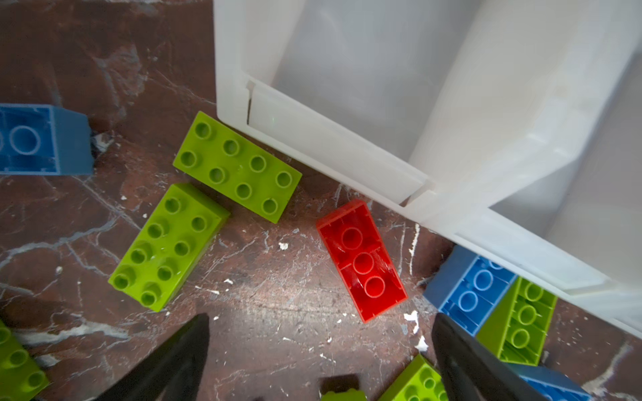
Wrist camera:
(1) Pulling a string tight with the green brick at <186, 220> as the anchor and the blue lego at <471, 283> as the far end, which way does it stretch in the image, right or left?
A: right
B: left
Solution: A
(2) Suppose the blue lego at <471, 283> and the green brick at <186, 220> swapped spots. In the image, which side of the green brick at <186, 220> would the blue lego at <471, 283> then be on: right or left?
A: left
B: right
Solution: A
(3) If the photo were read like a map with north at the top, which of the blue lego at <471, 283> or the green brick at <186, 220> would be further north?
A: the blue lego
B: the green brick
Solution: B
